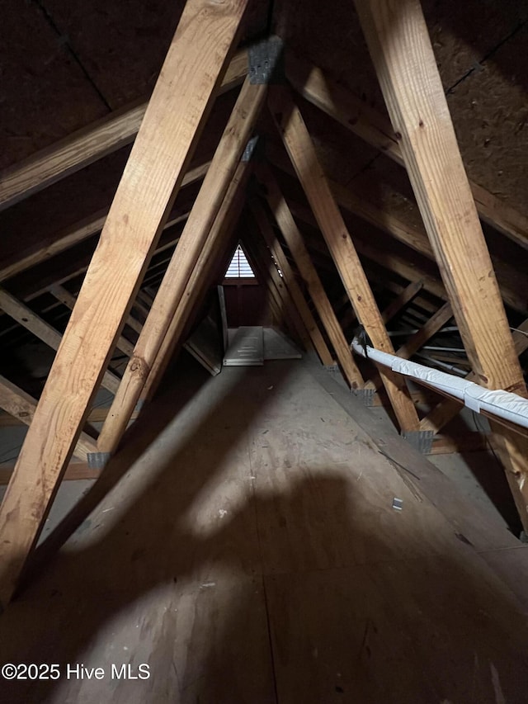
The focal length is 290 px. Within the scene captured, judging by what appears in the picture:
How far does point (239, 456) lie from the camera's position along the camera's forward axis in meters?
1.86

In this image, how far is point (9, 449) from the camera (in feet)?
8.25

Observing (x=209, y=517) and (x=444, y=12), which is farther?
(x=209, y=517)

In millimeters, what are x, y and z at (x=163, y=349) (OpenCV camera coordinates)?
(-801, -20, 2348)

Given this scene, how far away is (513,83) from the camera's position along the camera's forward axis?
1006mm

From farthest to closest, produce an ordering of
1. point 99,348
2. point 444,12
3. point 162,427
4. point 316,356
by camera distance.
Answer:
point 316,356
point 162,427
point 444,12
point 99,348

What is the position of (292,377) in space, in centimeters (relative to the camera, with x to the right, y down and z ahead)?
(34, 31, 353)

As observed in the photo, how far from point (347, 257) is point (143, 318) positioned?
4053mm

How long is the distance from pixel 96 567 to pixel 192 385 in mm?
2255

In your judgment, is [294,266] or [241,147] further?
[294,266]

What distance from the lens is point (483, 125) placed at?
115 cm

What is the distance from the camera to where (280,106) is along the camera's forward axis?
154 centimetres

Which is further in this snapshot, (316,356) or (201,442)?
(316,356)

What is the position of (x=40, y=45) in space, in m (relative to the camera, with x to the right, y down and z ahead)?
(-0.64, -0.88, 0.84)

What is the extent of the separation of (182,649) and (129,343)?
10.6ft

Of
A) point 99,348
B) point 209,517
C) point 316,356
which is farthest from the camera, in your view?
point 316,356

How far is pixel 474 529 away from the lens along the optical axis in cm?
138

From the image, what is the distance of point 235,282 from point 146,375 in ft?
26.3

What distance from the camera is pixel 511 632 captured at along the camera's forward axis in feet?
2.82

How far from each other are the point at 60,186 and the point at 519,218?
2.21 metres

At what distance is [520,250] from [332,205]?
3.66 feet

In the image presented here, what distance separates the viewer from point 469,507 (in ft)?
5.12

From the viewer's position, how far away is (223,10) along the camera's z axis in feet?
2.01
